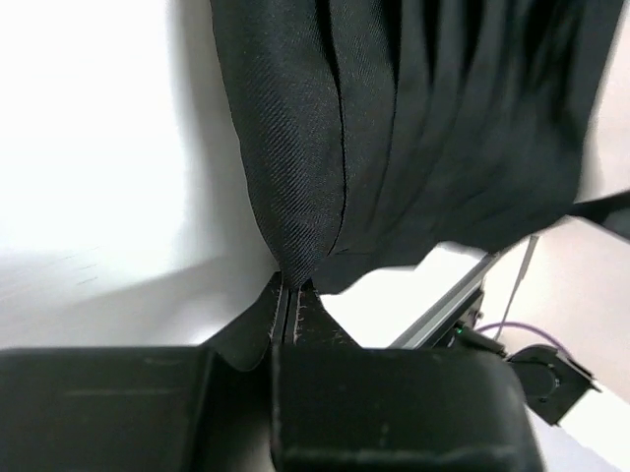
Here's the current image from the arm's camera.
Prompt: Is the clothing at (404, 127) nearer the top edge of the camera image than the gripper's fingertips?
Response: yes

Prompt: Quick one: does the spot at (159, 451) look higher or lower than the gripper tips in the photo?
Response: lower

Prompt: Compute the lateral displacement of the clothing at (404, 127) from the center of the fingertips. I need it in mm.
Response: 53 millimeters right

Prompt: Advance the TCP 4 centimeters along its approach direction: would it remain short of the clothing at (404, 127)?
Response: yes

